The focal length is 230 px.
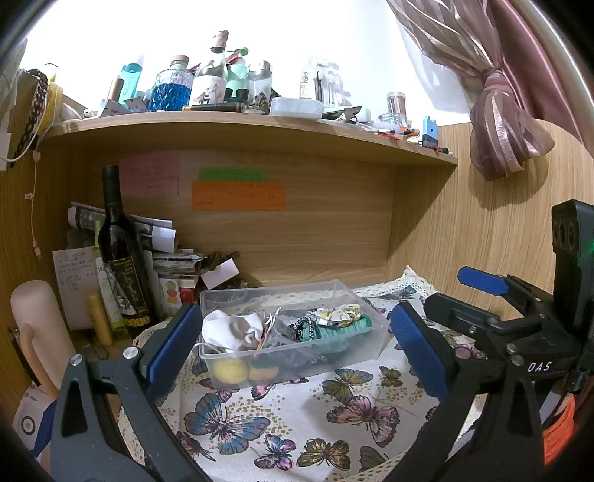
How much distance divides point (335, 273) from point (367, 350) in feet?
1.002

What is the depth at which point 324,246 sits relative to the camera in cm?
56.9

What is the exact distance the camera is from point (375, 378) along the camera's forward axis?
0.897ft

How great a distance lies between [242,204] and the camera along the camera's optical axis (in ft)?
1.569

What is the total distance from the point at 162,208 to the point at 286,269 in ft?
1.054

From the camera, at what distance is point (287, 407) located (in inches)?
8.80

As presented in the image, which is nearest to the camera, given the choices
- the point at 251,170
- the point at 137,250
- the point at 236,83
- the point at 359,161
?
the point at 137,250

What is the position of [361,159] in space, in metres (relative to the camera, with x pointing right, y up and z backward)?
(0.158, 0.198, -0.520)

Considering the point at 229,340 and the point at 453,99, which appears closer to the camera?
the point at 229,340

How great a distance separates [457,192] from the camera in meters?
0.397

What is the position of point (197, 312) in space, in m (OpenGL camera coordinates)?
(-0.048, -0.035, -0.100)

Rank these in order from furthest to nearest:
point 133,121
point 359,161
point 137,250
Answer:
point 359,161, point 137,250, point 133,121

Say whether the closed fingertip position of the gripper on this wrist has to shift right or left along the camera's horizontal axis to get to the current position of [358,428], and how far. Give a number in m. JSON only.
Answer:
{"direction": "right", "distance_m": 0.071}

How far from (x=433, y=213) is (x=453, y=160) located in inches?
5.47

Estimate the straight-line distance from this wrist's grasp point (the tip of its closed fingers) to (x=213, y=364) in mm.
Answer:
168

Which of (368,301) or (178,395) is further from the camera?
(368,301)

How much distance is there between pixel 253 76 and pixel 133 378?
1.441 ft

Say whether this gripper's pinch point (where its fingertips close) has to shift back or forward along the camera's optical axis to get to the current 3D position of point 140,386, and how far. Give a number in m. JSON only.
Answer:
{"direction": "back", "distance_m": 0.081}

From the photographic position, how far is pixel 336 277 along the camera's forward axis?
0.604 metres

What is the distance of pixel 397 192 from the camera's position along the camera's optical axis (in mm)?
584

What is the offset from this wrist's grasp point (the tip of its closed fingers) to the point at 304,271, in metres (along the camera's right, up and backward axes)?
(0.019, -0.042, -0.436)

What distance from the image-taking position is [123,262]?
24.9cm

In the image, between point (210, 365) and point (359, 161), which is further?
point (359, 161)

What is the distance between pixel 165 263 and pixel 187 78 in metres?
0.295

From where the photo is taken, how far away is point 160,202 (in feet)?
1.362

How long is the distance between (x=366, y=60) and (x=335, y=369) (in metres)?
0.769

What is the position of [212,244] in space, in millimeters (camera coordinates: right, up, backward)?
(-182, -7, -475)
